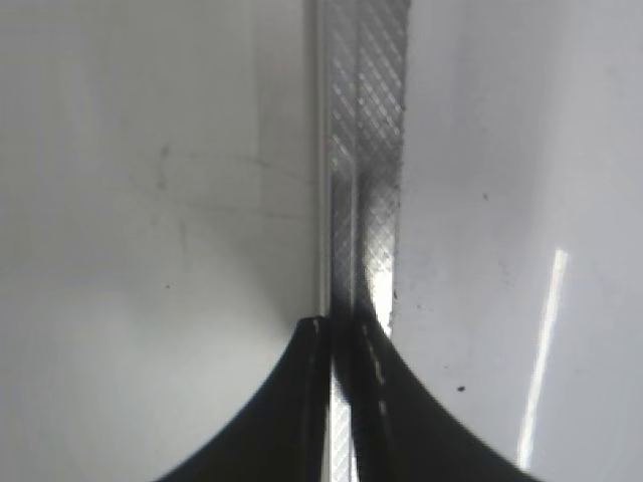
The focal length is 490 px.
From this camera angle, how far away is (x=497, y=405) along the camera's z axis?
13.6cm

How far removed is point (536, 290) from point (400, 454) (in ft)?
0.244

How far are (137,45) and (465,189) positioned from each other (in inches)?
2.98

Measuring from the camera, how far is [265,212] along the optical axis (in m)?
0.112

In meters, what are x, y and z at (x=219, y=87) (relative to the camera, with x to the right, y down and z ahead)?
(-0.021, -0.028, 0.102)

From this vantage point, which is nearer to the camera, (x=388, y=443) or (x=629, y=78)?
(x=388, y=443)

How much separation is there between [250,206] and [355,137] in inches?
1.10

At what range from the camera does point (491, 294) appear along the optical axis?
124 mm

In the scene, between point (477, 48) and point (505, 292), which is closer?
point (477, 48)

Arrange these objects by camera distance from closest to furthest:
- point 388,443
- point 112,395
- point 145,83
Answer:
point 388,443, point 145,83, point 112,395

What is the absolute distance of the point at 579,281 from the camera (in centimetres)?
12.7

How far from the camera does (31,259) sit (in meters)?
0.108

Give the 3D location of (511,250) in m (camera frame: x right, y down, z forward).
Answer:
(0.046, 0.006, 0.121)

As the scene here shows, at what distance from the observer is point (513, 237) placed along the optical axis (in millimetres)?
119

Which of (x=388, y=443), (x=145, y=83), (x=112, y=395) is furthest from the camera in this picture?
(x=112, y=395)

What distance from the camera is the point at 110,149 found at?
103 mm

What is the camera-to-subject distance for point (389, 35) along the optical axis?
0.101 metres

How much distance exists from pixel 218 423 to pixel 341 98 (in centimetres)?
8.8

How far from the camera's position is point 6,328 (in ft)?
0.369

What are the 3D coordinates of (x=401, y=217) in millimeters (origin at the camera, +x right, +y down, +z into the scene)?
(19, -2, 115)

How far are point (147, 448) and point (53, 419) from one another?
0.024 meters
